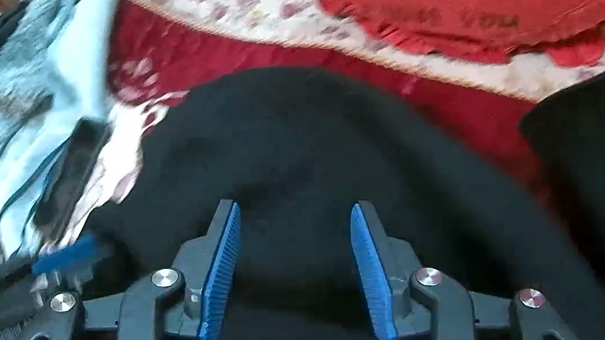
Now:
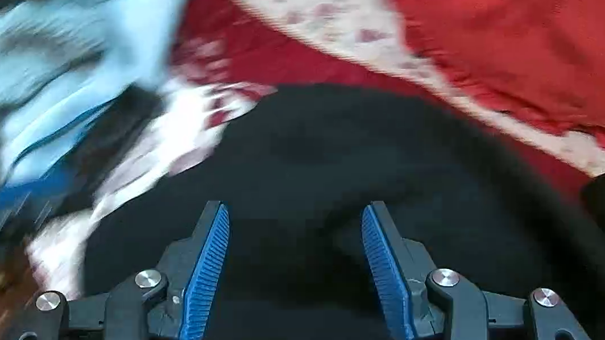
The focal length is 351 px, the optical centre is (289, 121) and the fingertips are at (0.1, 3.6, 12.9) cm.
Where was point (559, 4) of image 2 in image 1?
out of view
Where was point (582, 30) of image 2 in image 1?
out of view
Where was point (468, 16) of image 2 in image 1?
out of view
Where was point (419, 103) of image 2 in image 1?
[323, 70]
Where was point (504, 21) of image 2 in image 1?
out of view
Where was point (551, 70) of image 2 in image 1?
out of view
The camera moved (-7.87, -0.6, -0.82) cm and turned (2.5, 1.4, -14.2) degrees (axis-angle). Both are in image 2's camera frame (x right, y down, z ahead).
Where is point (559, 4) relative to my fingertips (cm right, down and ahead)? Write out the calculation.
Same point in image 1: out of view, so can't triangulate
Estimated depth ≈ 19.2 cm
Right of the camera ≈ 20.0 cm
Down from the camera ≈ -8.7 cm
From the fingertips = (right, down, depth) - fingertips = (20.0, -8.7, 19.2) - (0.1, 3.6, 12.9) = (19.9, -12.3, 6.3) cm
Would the fingertips close on that exact spot? no
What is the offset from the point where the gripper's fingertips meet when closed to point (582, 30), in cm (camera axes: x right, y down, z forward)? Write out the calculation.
Same point in image 1: out of view, so can't triangulate
Estimated depth ≈ 18.7 cm
Right of the camera ≈ 21.9 cm
Down from the camera ≈ -6.8 cm
From the fingertips = (right, down, depth) - fingertips = (21.9, -6.8, 18.7) - (0.1, 3.6, 12.9) = (21.8, -10.4, 5.8) cm
Would the fingertips close on that exact spot? no
